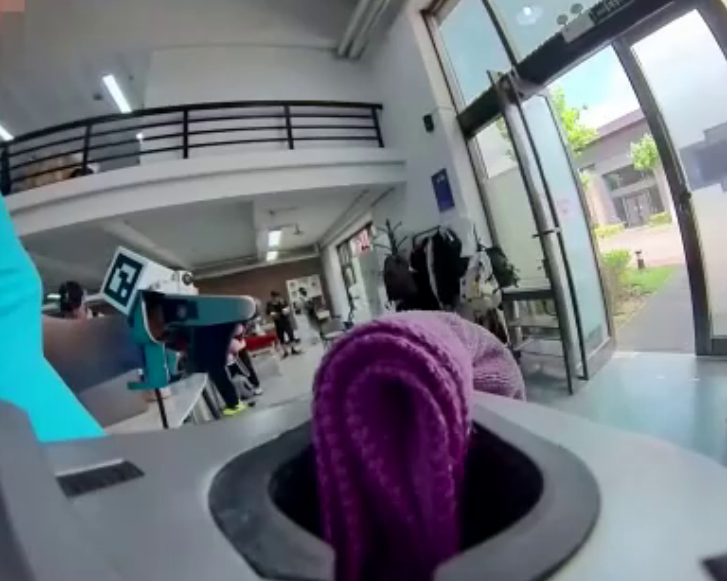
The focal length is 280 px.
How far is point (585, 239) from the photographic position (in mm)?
1810

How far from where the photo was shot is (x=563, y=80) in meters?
1.59

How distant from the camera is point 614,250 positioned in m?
1.70

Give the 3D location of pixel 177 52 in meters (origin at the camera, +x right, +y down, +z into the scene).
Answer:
(-2.642, -2.993, 2.741)

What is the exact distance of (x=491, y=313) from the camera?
2.50 meters

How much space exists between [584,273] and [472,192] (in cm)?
141.4

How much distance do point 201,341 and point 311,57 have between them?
4598mm

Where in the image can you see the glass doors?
[714,175]

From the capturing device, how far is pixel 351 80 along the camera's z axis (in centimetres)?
354.5

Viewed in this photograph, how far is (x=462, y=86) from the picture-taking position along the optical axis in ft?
8.43

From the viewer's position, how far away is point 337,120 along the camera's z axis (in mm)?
3485

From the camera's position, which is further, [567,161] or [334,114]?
[334,114]

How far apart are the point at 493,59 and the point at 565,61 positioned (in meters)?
0.88

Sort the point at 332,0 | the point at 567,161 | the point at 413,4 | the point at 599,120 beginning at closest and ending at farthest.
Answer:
the point at 599,120 → the point at 567,161 → the point at 413,4 → the point at 332,0

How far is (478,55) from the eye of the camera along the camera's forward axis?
2.23 metres

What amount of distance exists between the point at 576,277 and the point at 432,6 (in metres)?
3.64

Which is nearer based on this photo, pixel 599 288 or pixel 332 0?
pixel 599 288

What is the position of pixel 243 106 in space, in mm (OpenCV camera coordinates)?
(-1589, -2220, 3063)
